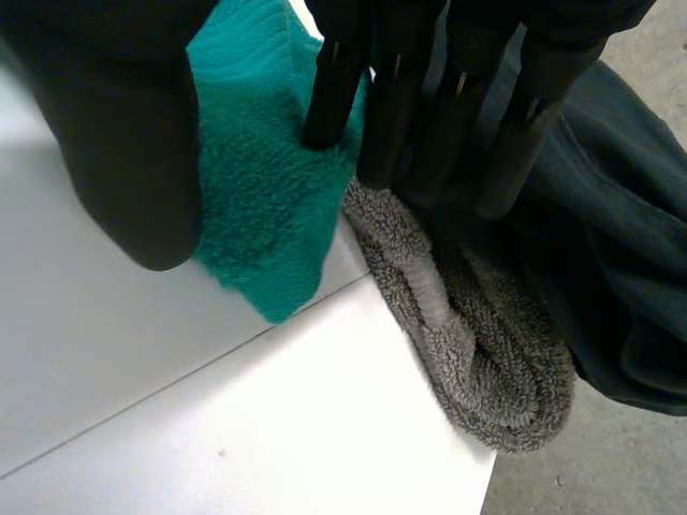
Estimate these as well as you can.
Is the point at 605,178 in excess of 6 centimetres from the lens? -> yep
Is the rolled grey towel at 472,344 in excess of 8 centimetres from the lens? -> yep
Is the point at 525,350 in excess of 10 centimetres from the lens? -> yep
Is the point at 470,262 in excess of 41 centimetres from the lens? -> nope
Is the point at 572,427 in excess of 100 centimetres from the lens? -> nope
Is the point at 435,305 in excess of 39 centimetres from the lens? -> nope
